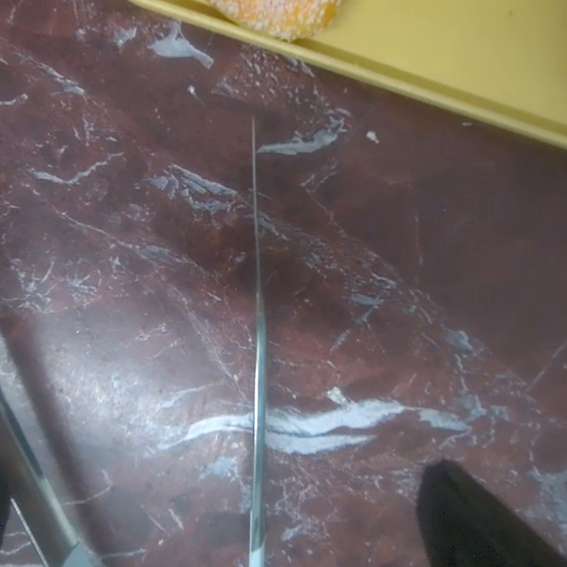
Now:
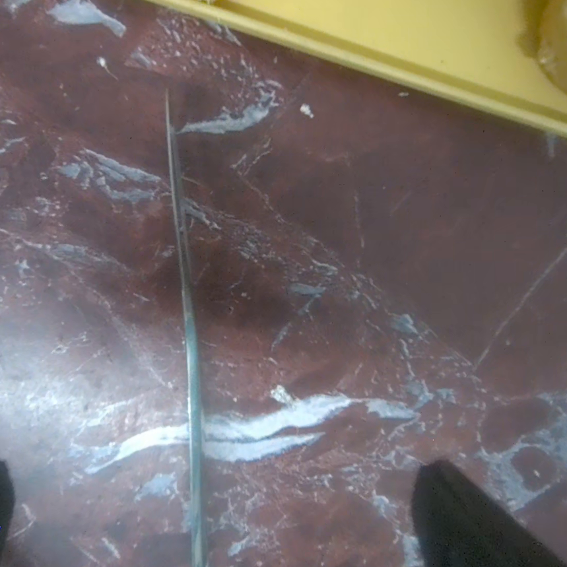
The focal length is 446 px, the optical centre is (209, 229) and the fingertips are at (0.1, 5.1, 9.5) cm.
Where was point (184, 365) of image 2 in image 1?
[251, 360]
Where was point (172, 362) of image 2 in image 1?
[238, 357]
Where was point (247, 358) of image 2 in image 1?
[307, 359]
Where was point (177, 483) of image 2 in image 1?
[237, 467]
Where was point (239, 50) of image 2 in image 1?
[313, 81]
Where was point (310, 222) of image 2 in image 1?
[372, 238]
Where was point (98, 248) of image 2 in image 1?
[179, 251]
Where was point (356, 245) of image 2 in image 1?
[414, 262]
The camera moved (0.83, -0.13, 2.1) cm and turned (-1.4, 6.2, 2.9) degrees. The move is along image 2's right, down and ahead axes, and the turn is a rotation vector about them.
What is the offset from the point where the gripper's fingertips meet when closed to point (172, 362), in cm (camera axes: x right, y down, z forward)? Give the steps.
Match in image 1: (238, 357)
Lens distortion: small
With the camera's turn undone = (238, 357) rotated by (1.4, -6.2, -2.9) degrees = (196, 345)
Parallax in x = 196 - 172 = 24 px
Pixels from centre = 196 - 209 = -13 px
Depth = (focal length · move right - pixels from centre · move ahead) / parallax = (446 · 0.83 - (-13) · 2.1) / 24 = (370.18 - (-27.3)) / 24 = 397.48 / 24 = 16.6 cm
Right of the camera ≈ -1.4 cm
Down from the camera ≈ 4.6 cm
Offset = (right, down, depth) - fingertips = (-1.4, 4.6, 16.6) - (0.1, 5.1, 9.5) = (-1.5, -0.5, 7.1) cm
Between the fingers? no
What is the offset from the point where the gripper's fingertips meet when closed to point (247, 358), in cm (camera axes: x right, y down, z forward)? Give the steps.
Match in image 1: (307, 359)
Lens distortion: small
With the camera's turn undone = (307, 359) rotated by (1.4, -6.2, -2.9) degrees = (263, 341)
Parallax in y = 341 - 358 = -17 px
Pixels from centre = 341 - 229 = 112 px
Depth = (focal length · move down - pixels from centre · move ahead) / parallax = (446 · (-0.13) - 112 · 2.1) / (-17) = (-57.98 - 235.2) / (-17) = -293.18 / (-17) = 17.2 cm
Right of the camera ≈ 1.5 cm
Down from the camera ≈ 4.7 cm
Offset = (right, down, depth) - fingertips = (1.5, 4.7, 17.2) - (0.1, 5.1, 9.5) = (1.4, -0.4, 7.7) cm
Between the fingers? no
